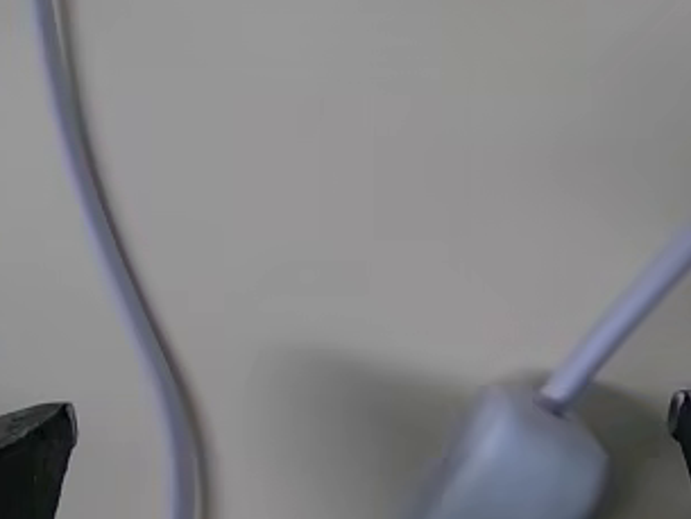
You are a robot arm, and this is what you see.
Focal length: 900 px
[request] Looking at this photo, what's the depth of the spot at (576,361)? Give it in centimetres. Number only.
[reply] 10.7
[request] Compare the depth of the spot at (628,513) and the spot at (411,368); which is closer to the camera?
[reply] spot at (628,513)
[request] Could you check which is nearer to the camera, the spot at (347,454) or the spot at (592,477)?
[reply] spot at (592,477)
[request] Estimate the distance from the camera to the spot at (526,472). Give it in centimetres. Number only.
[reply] 9.6
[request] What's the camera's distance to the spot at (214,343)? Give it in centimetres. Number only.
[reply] 15.1
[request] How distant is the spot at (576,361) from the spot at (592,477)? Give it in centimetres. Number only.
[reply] 1.6
